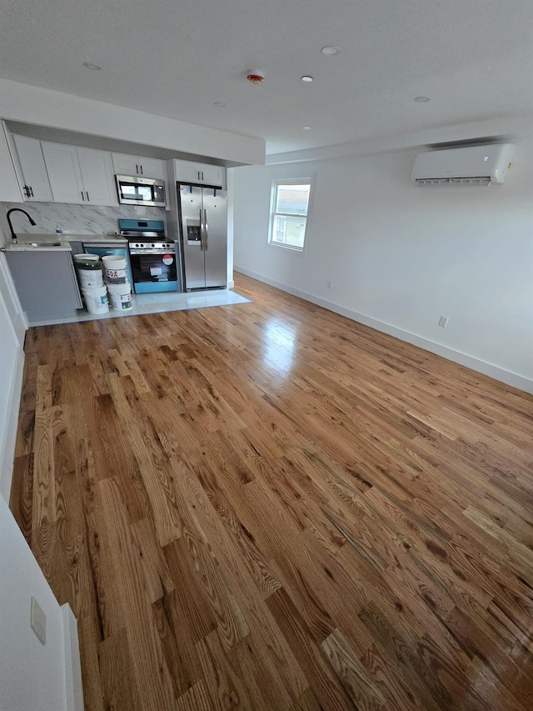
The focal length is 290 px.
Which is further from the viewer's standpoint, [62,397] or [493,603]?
[62,397]

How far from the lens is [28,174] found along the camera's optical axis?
373cm

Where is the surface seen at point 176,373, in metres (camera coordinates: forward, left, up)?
(2.86, 0.88, -0.17)

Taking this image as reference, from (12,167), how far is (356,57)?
3458mm

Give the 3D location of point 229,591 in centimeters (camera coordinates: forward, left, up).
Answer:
(127, 16, -103)

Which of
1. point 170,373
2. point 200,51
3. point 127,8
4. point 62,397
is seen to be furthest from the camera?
point 170,373

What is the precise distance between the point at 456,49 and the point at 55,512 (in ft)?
11.4

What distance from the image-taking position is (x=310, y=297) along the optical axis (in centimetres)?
552

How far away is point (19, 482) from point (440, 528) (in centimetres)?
241

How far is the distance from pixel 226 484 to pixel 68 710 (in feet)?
3.27

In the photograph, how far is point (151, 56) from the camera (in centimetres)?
208

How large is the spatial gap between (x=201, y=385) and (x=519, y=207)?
3.58 m

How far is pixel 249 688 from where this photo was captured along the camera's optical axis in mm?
1014

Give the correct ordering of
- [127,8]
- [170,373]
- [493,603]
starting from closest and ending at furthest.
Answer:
[493,603], [127,8], [170,373]

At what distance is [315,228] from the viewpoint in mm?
5137

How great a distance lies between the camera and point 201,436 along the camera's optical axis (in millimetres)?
2104

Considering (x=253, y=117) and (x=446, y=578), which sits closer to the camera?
(x=446, y=578)

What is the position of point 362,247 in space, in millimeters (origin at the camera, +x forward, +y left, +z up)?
(4453, -1476, 1648)

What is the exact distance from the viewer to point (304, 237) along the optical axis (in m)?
5.40

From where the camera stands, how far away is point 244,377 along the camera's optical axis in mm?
2889

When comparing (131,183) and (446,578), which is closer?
(446,578)

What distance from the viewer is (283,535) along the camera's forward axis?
4.94 feet

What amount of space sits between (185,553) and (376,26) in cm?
290
